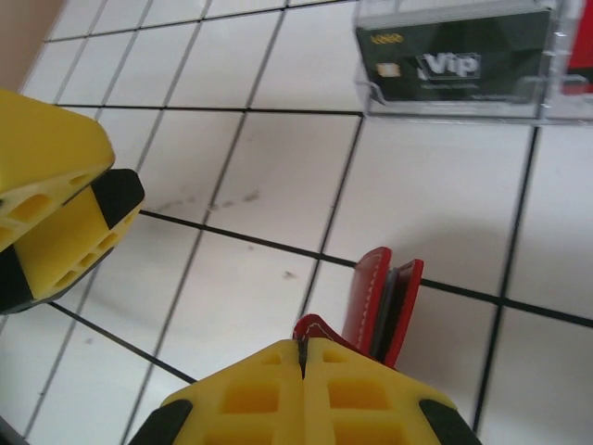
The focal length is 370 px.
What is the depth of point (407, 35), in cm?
18.7
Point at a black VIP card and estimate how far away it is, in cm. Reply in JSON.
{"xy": [473, 59], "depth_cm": 18.4}
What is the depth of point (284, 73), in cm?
28.6
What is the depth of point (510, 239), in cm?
18.2
